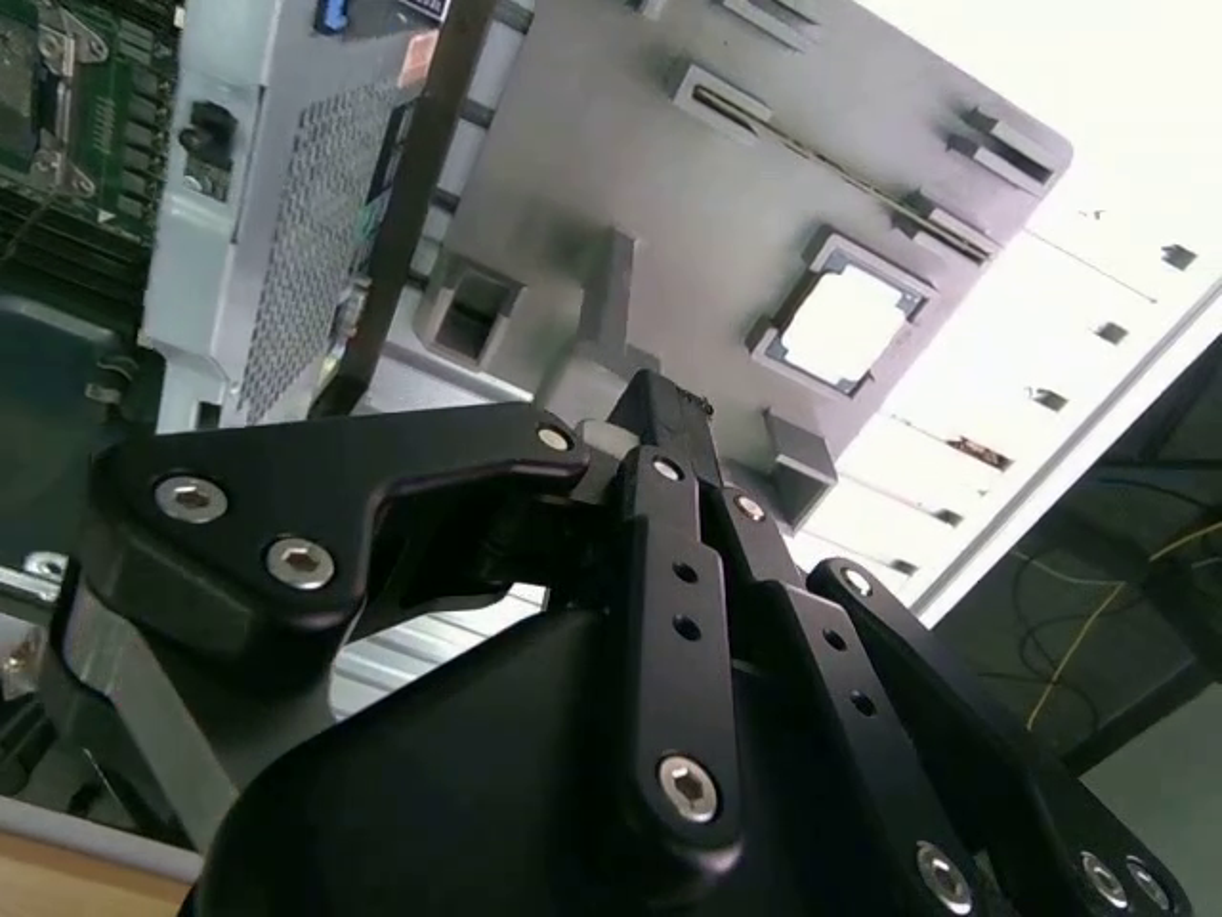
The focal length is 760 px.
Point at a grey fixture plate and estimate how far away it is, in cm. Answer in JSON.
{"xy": [592, 151], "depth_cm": 31.1}
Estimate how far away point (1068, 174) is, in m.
0.32
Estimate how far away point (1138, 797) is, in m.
1.64
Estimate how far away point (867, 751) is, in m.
0.08
